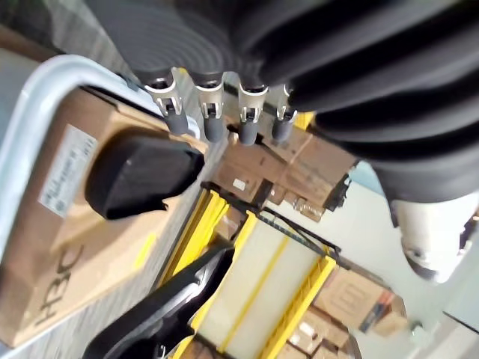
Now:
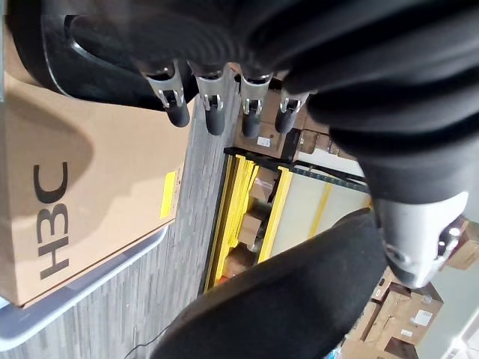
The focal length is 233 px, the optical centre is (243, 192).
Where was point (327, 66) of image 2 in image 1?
on the gripper
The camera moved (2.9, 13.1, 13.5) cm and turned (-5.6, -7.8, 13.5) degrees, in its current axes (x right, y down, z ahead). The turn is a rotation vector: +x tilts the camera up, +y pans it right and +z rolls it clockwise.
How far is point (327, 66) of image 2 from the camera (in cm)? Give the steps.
In image 1: it moves with the camera, so can't triangulate
Depth by eye ≈ 7.3 cm
